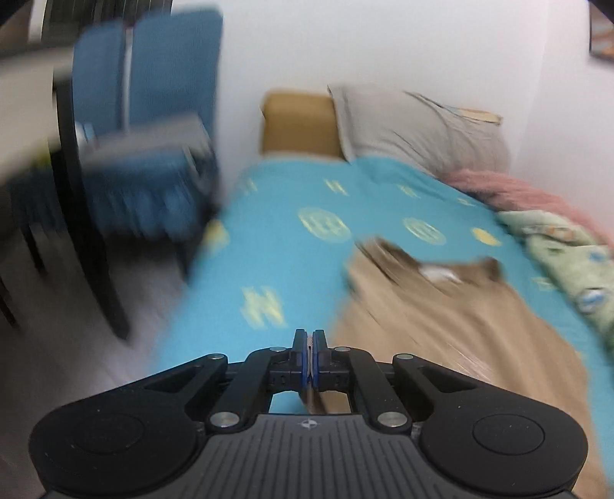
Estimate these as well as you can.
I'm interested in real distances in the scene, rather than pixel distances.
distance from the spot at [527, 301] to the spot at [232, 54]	108.3 cm
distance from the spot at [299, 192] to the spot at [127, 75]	86.5 cm
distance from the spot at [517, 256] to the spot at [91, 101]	143.7 cm
